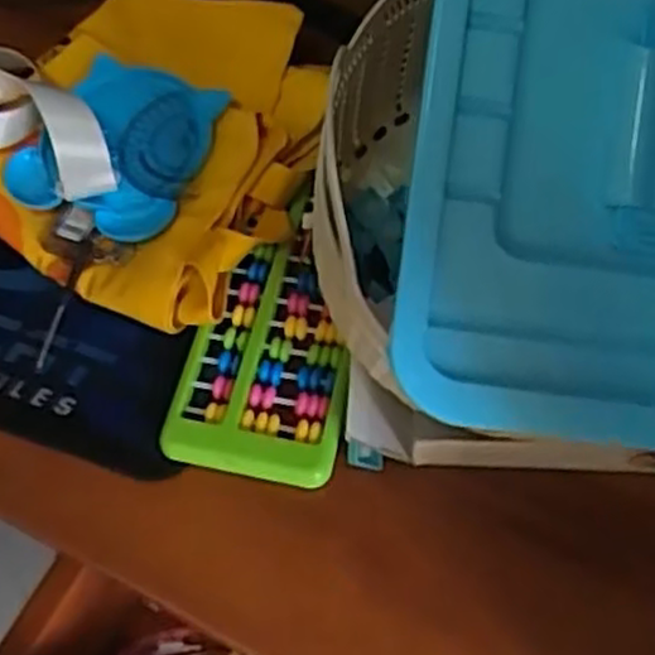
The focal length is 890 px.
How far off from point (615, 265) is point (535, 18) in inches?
3.57

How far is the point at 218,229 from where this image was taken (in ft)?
1.647

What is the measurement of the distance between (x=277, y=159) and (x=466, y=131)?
0.758 feet

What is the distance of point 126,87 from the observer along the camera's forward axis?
1.887 feet

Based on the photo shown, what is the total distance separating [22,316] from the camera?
1.756 ft

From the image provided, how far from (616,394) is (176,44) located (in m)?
0.458

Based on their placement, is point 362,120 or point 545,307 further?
point 362,120

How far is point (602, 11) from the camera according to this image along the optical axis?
29.5 cm

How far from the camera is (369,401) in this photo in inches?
18.26

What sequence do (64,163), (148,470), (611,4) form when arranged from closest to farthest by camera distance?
(611,4), (148,470), (64,163)

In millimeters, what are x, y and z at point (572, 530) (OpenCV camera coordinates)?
(122, 100, 449)

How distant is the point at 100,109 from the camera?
0.570 metres

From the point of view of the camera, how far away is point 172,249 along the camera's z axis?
507 millimetres

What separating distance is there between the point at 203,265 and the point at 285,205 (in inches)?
2.94

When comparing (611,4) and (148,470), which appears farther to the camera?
(148,470)

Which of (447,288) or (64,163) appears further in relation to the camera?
(64,163)

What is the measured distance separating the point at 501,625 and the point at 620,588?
0.060 m

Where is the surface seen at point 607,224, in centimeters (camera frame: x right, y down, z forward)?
(9.8, -3.7, 30.7)

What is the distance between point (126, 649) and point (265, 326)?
245 mm

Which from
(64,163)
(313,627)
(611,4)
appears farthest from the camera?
(64,163)

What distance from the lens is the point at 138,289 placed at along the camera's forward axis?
509mm

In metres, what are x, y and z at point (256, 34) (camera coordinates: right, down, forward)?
(-0.049, -0.202, 0.597)

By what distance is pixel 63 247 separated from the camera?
54.3 cm
